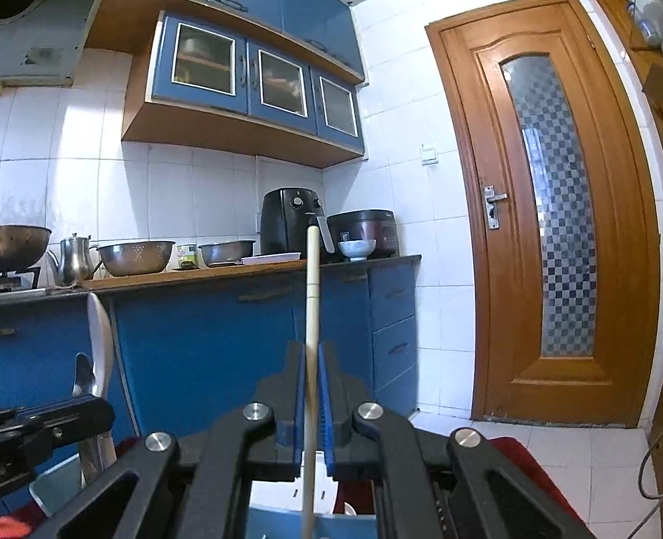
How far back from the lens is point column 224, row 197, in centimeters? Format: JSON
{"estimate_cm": 127.9}

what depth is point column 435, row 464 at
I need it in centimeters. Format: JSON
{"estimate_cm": 6.6}

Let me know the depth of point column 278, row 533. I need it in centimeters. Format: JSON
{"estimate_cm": 11.0}

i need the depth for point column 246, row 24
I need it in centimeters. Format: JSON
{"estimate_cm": 92.1}

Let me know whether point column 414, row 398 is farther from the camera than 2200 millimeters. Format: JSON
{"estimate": false}

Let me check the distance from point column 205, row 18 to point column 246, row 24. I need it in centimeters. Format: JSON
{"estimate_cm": 16.8}

